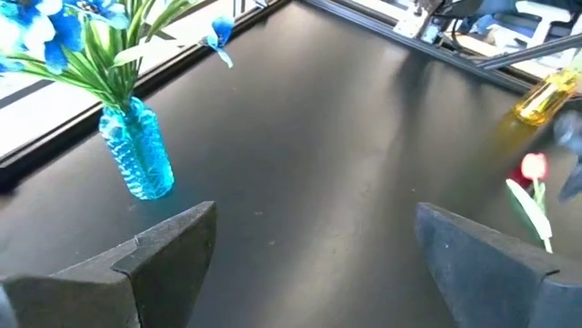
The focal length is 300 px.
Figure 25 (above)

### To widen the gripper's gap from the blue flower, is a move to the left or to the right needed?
right

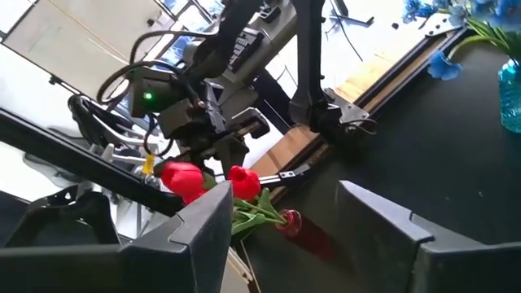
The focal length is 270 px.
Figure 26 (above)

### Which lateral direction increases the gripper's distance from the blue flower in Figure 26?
left

